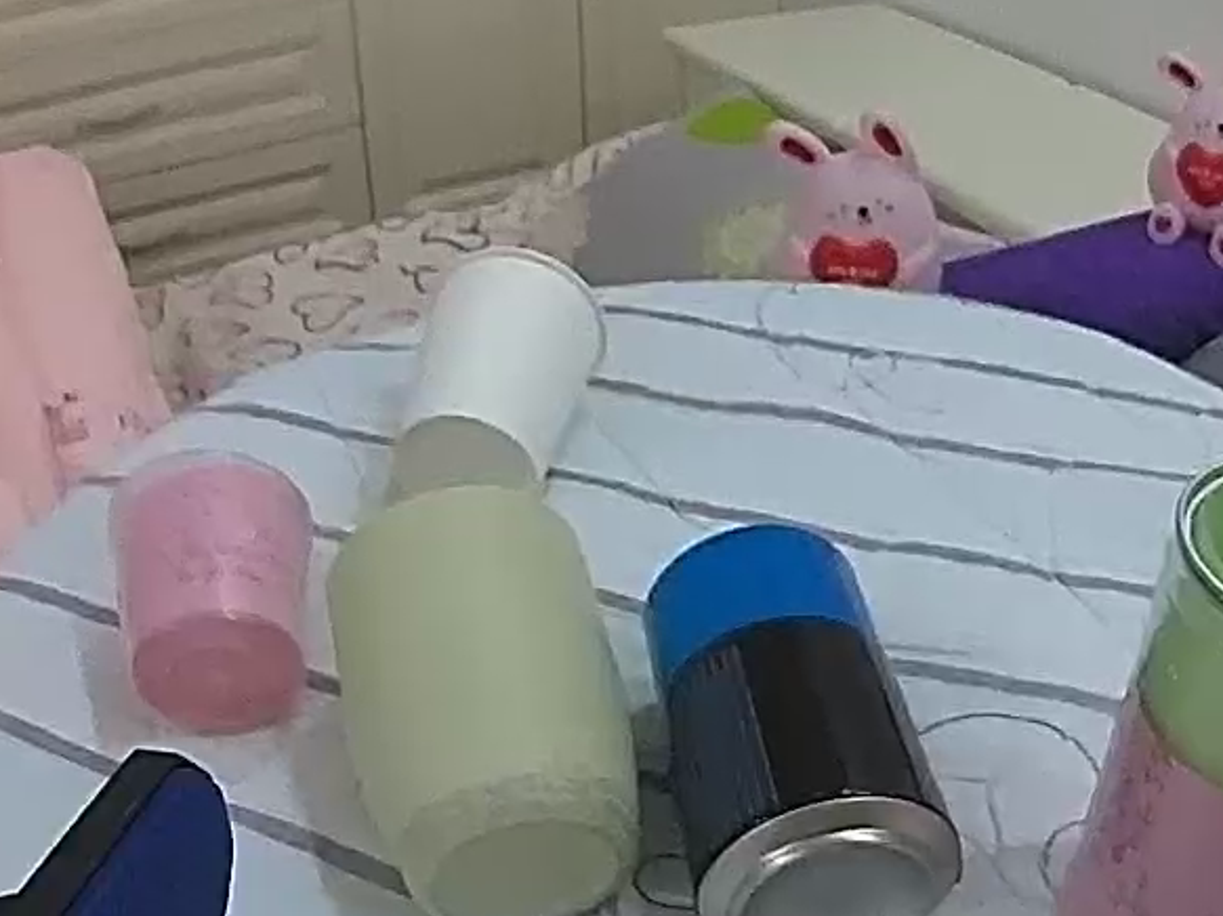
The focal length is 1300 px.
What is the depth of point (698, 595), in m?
0.351
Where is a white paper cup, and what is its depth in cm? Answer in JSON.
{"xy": [503, 354], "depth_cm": 45.8}
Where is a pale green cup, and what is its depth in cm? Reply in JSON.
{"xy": [482, 732], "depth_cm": 29.9}
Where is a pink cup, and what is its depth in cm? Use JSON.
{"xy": [209, 595], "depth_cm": 35.0}
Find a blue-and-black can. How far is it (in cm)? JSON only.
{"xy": [797, 753], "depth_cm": 29.4}
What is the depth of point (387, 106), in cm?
205.7
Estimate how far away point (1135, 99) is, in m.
1.629
